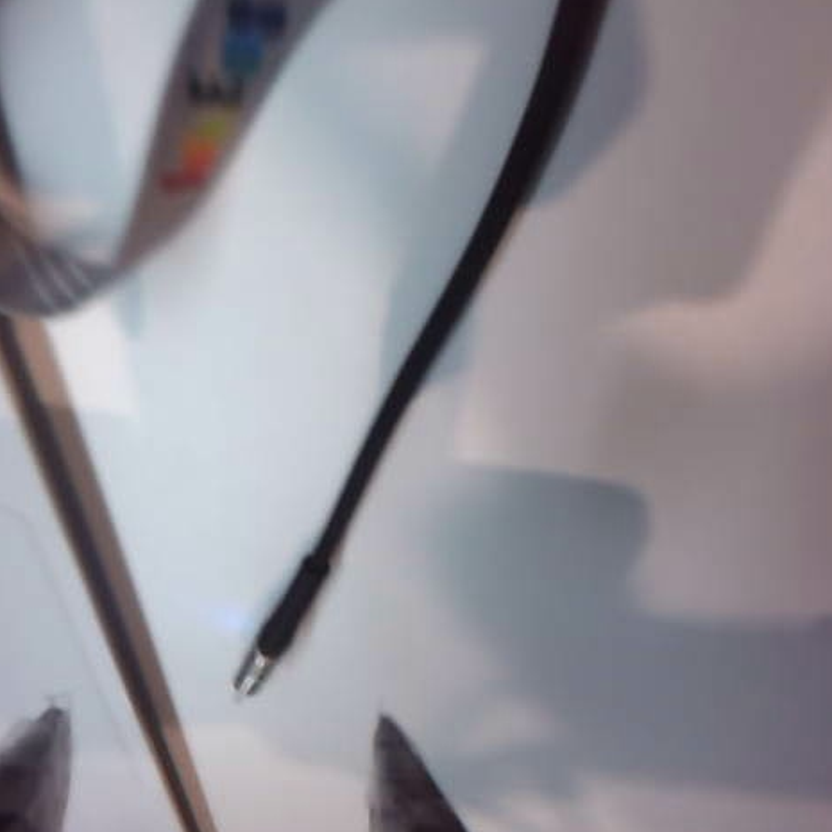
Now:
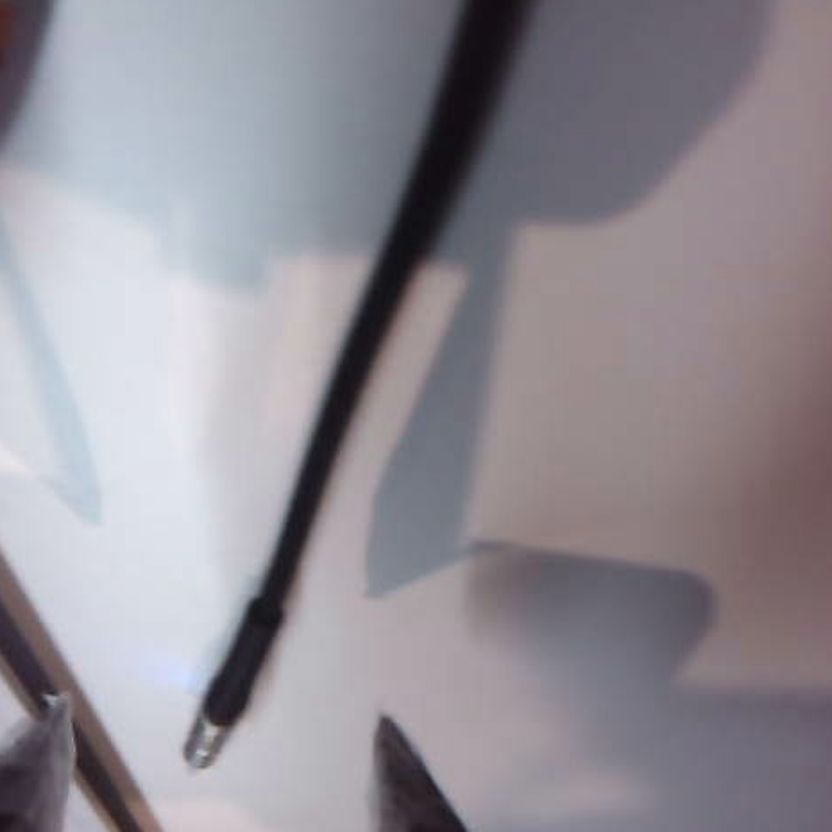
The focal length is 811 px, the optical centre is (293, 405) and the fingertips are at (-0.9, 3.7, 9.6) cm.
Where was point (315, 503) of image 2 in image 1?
[364, 485]
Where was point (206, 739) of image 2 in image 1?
[256, 668]
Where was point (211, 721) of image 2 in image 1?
[262, 652]
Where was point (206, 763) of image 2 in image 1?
[252, 691]
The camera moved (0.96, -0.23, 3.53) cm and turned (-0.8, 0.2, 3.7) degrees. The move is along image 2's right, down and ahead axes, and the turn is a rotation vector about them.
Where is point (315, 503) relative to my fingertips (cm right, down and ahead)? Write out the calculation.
Match in image 1: (364, 485)
Lens distortion: small
Corrected for the turn = (364, 485) rotated by (0.8, -0.2, -3.7) degrees = (366, 469)
Parallax in x = 366 - 315 = 51 px
Pixels from centre = 366 - 293 = 73 px
Depth = (focal length * move right - pixels from centre * move ahead) / parallax = (811 * 0.96 - 73 * 3.53) / 51 = (778.56 - 257.69) / 51 = 520.87 / 51 = 10.2 cm
Right of the camera = (x - centre x) * depth / focal length = (315 - 293) * 10.2 / 811 = 0.3 cm
Down from the camera = (y - centre y) * depth / focal length = (503 - 405) * 10.2 / 811 = 1.2 cm
From the fingertips = (right, down, depth) - fingertips = (0.3, 1.2, 10.2) - (-0.9, 3.7, 9.6) = (1.2, -2.5, 0.6) cm
Between the fingers? no
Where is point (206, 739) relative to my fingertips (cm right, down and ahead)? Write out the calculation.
Match in image 1: (256, 668)
Lens distortion: small
Corrected for the turn = (256, 668) rotated by (0.8, -0.2, -3.7) degrees = (270, 658)
Parallax in y = 658 - 739 = -81 px
Pixels from centre = 658 - 405 = 253 px
Depth = (focal length * move down - pixels from centre * move ahead) / parallax = (811 * (-0.23) - 253 * 3.53) / (-81) = (-186.53 - 893.09) / (-81) = -1079.62 / (-81) = 13.3 cm
Right of the camera = (x - centre x) * depth / focal length = (206 - 293) * 13.3 / 811 = -1.4 cm
Down from the camera = (y - centre y) * depth / focal length = (739 - 405) * 13.3 / 811 = 5.5 cm
From the fingertips = (right, down, depth) - fingertips = (-1.4, 5.5, 13.3) - (-0.9, 3.7, 9.6) = (-0.5, 1.8, 3.7) cm
Between the fingers? no
